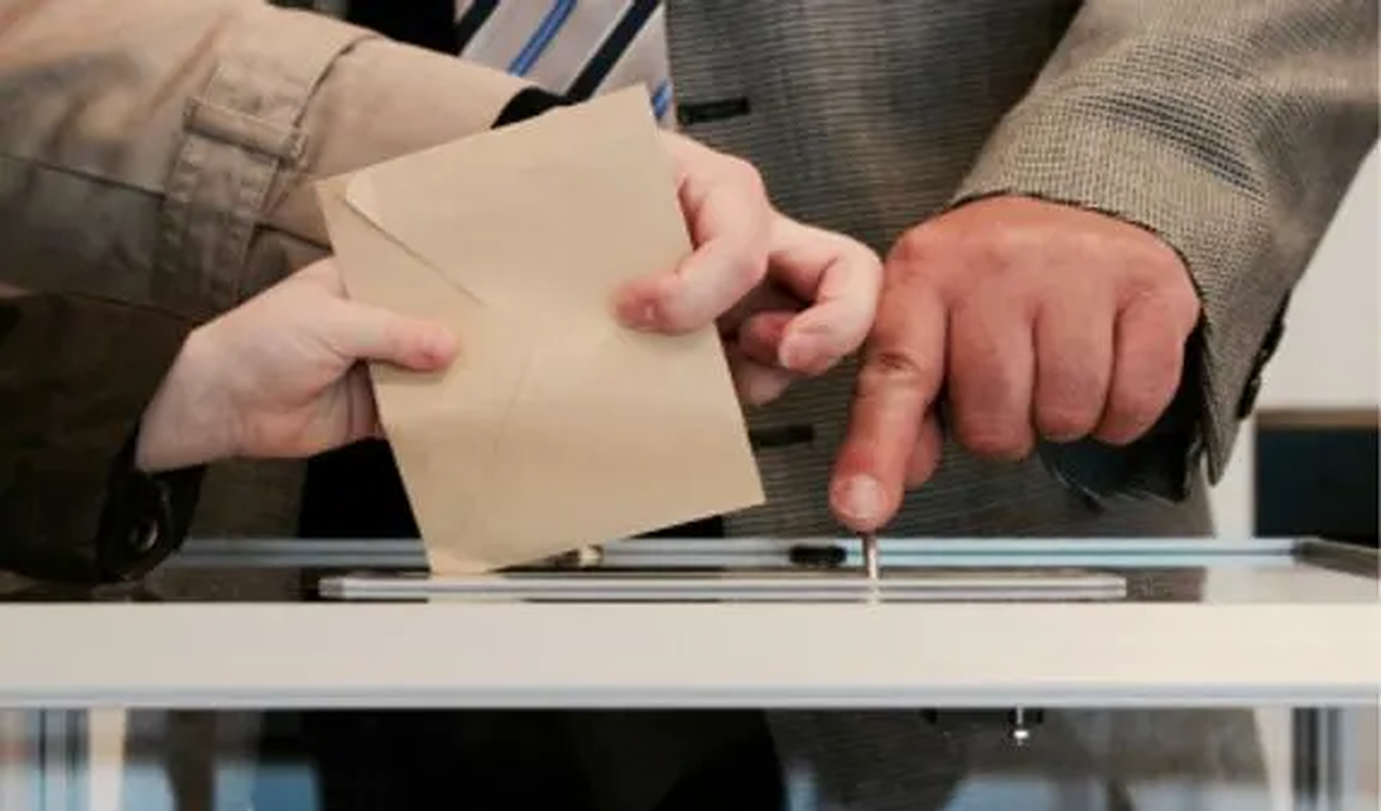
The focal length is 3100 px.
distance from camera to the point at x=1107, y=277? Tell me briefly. Its depth is about 1.139 metres.
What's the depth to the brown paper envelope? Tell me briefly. Approximately 1.003 metres.
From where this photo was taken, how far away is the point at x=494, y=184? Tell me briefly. The point at x=494, y=184 sits about 0.997 metres away.
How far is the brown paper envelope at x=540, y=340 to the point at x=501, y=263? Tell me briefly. Around 0.028 metres.
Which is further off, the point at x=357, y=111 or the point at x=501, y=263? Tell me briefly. It would be the point at x=357, y=111.
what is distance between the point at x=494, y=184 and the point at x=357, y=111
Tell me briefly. approx 0.173 metres
